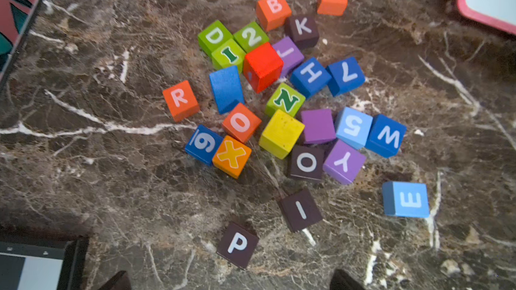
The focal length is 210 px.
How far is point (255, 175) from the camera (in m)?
0.21
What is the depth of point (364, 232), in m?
0.20
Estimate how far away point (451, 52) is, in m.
0.23
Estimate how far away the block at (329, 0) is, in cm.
23.1
